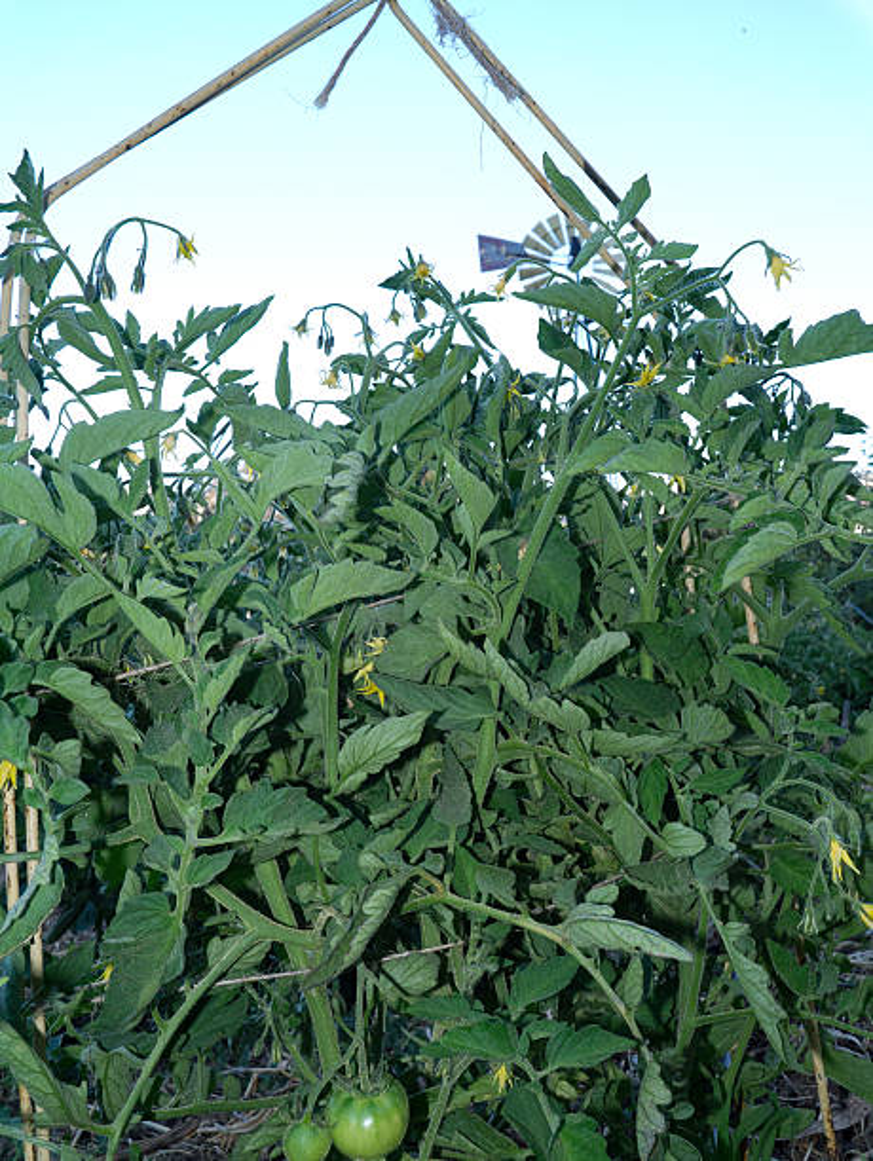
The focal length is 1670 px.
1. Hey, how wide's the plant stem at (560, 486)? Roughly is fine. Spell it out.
one centimetre
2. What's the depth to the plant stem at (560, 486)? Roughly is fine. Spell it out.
one hundred twenty-one centimetres
